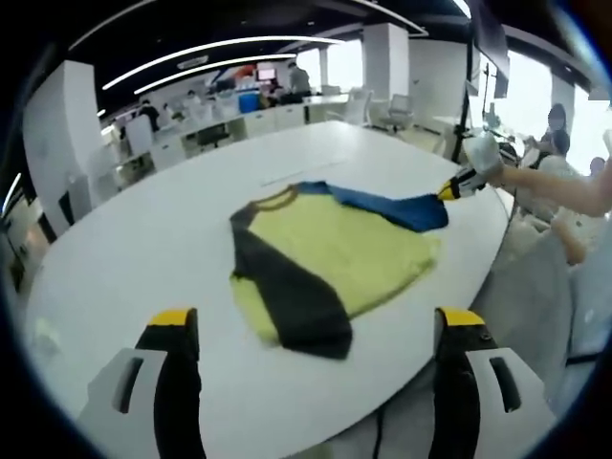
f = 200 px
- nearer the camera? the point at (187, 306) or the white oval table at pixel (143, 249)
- the point at (187, 306)
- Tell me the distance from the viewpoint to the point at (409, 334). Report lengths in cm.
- 23.4 cm
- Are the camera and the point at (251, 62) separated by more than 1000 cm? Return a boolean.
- false
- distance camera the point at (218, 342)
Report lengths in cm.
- 23.4 cm
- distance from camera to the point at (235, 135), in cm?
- 255.9 cm
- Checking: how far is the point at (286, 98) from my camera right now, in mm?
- 2319 mm
